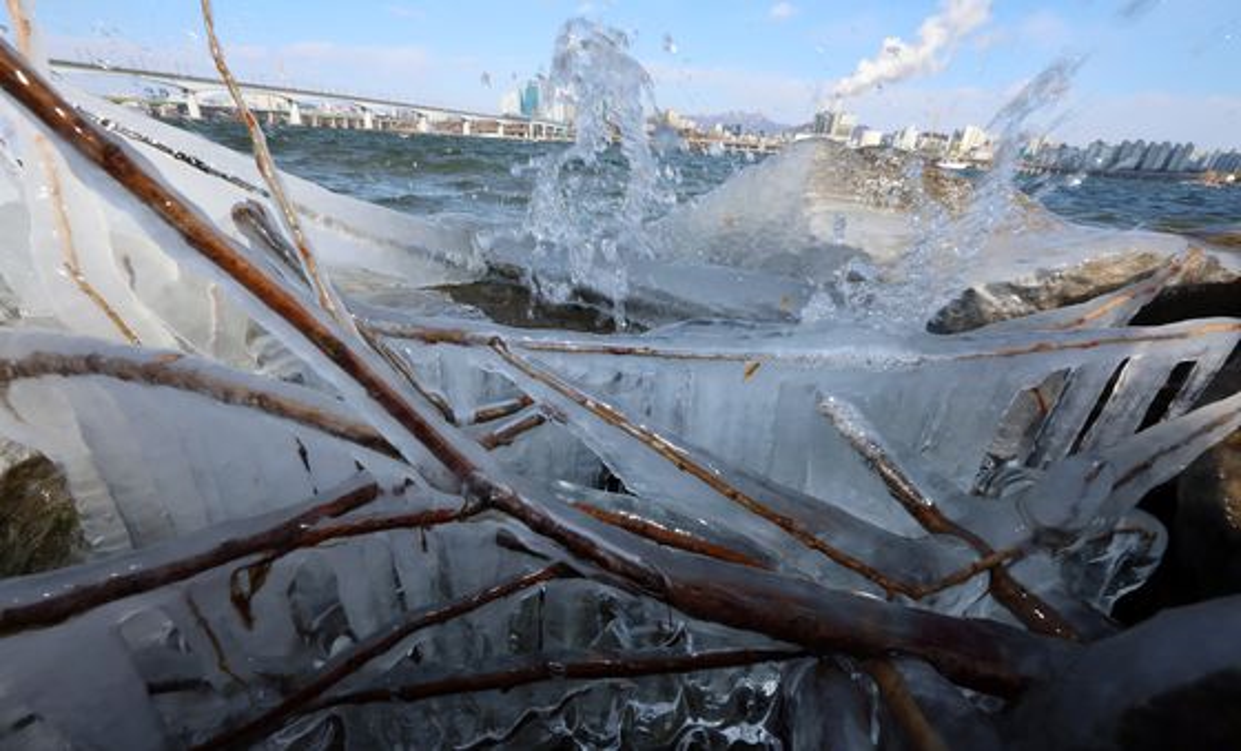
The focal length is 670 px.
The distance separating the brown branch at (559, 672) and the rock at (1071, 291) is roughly 1014 mm.
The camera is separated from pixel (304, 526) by 372 mm.
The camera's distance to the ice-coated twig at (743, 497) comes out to 457 mm.
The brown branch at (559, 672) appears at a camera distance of 428 mm.
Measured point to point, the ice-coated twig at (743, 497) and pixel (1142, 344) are 504 mm apart.
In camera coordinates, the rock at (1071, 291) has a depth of 1039 mm.
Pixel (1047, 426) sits 760 mm from the camera.
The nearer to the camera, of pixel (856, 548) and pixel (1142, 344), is pixel (856, 548).
